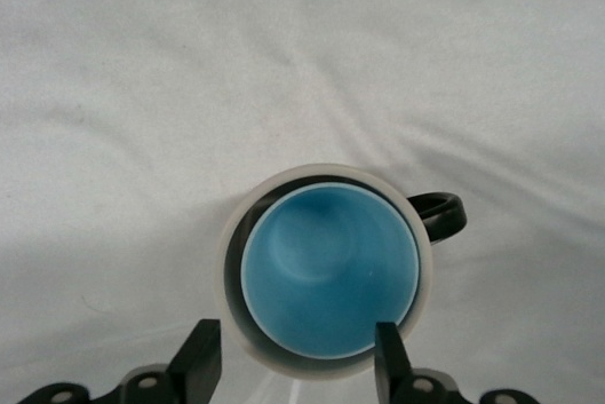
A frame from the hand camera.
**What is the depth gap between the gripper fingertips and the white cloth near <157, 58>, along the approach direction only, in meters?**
0.106

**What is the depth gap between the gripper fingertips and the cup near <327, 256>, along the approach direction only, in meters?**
0.100

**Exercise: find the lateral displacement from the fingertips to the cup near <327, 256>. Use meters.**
right 0.012

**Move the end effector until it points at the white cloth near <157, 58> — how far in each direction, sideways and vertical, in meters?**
left 0.088, up 0.129

